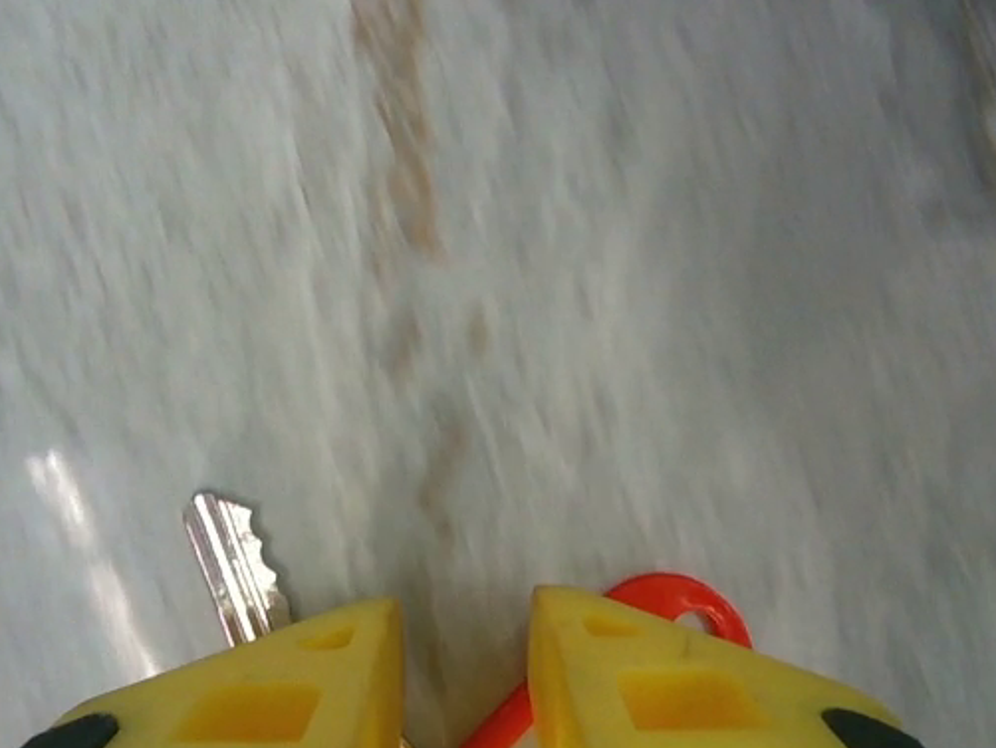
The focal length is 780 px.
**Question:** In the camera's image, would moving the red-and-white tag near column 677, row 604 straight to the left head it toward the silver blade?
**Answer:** Yes.

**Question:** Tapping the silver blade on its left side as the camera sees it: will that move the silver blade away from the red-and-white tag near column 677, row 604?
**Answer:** No.

